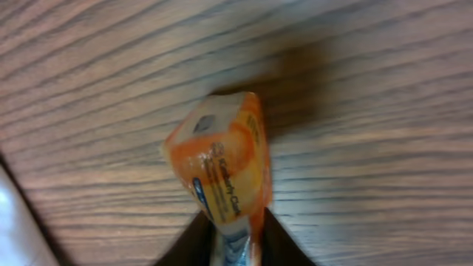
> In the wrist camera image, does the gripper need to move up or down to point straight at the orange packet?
up
